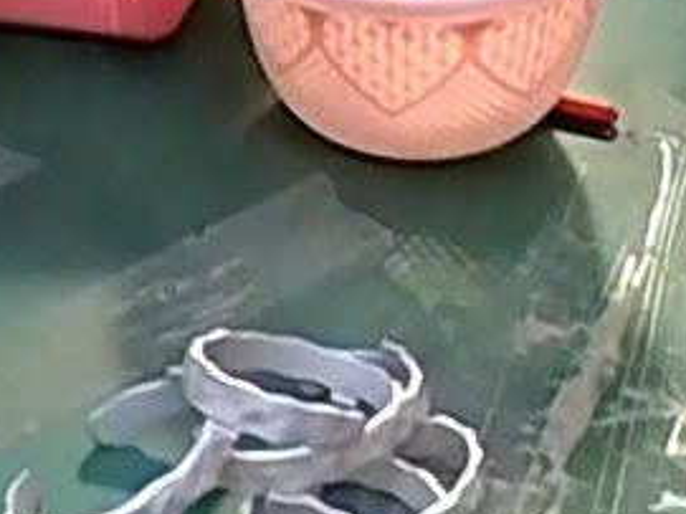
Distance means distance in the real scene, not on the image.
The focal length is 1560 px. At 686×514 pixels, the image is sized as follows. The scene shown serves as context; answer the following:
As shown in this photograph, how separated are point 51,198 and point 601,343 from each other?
18.2 centimetres

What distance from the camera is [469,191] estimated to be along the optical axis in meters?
0.528

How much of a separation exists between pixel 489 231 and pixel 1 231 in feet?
0.508

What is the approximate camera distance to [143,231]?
496 millimetres

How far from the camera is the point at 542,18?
18.82 inches

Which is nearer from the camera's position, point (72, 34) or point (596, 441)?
point (596, 441)

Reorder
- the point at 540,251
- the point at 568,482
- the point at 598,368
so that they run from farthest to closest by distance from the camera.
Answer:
the point at 540,251 > the point at 598,368 > the point at 568,482

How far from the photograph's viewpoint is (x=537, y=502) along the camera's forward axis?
1.311ft

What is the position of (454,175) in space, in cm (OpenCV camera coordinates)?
(3.8, -2.8, 53.6)

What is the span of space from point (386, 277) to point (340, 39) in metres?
0.075

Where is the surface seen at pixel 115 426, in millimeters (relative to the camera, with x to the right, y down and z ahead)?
(-59, 44, 409)

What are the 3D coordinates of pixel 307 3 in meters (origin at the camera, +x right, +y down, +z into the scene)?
(-0.011, -0.076, 0.466)

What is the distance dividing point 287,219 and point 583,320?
101mm

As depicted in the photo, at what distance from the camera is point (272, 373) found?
16.71 inches

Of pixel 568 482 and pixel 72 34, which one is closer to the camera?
pixel 568 482

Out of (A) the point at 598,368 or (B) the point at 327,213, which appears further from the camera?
(B) the point at 327,213

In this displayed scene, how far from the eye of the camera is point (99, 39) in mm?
584

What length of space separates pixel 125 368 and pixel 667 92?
25.2 centimetres

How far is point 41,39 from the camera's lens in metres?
0.586

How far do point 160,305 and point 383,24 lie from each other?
107mm

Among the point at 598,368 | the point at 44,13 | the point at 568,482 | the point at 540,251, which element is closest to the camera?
the point at 568,482

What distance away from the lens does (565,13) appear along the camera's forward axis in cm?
48.4

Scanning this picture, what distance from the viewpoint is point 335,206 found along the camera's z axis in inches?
19.97
